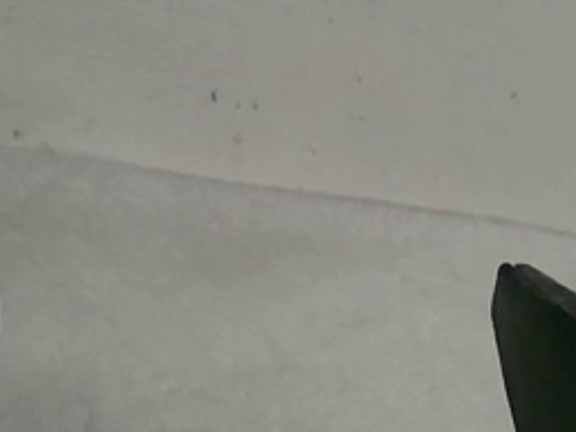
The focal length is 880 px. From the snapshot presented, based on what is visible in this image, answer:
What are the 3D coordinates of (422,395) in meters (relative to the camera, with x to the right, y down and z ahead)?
(0.055, 0.073, 0.368)

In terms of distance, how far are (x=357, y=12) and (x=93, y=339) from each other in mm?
179

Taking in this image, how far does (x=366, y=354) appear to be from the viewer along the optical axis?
35.9cm

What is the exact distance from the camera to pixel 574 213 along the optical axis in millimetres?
430

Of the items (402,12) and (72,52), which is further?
(402,12)

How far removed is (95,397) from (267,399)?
66 mm

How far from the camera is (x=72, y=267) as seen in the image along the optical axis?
307 millimetres

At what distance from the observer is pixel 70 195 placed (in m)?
0.31

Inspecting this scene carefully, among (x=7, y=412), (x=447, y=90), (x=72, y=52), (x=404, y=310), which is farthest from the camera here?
(x=447, y=90)

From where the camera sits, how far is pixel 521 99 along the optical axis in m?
0.42

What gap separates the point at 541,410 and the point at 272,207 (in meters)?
0.23

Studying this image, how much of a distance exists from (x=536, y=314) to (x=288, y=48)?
251mm

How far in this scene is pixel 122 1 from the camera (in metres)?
0.33

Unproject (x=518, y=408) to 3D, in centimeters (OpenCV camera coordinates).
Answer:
(3.5, 2.9, 13.6)

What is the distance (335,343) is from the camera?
35.3 cm

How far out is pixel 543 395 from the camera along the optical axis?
4.87 inches

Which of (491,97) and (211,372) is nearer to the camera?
(211,372)

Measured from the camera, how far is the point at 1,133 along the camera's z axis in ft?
0.99

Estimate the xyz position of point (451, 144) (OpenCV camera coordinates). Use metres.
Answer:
(0.075, -0.033, 0.397)

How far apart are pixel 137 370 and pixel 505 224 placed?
186mm

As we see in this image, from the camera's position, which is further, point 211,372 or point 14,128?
point 211,372

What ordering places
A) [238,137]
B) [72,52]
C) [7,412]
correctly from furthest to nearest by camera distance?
1. [238,137]
2. [72,52]
3. [7,412]
